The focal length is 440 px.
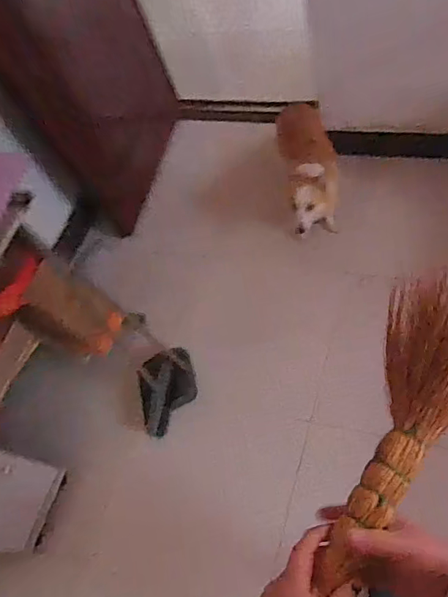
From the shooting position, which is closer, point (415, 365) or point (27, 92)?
point (415, 365)

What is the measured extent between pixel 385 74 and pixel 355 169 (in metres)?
0.331

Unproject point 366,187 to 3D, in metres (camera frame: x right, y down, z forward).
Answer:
(0.617, -0.444, 1.863)

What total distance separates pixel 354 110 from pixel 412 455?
5.587ft

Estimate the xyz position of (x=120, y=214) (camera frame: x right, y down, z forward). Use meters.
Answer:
(-0.392, -0.311, 2.013)

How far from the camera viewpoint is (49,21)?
1.718m

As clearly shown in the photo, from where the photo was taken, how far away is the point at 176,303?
6.915 ft

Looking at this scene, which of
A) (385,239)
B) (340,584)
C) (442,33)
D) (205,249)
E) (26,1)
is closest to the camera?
(340,584)

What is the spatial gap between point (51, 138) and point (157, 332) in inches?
31.94

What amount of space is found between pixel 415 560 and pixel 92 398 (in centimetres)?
147.8

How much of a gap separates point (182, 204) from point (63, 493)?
128.9cm

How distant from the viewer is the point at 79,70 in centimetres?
182.1

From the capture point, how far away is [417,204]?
69.74 inches

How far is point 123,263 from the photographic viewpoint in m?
2.052

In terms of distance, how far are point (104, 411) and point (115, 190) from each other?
89.2cm

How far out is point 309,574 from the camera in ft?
1.112

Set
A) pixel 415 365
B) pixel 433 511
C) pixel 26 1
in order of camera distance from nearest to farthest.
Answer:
pixel 415 365 < pixel 433 511 < pixel 26 1

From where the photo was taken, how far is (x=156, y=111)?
2084 mm

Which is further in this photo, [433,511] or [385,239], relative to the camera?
[385,239]

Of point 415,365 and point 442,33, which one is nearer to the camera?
point 415,365

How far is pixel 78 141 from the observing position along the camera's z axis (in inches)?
72.50

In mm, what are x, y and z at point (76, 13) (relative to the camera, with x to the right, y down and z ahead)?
(-449, -906, 1780)

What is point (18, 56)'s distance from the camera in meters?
1.643
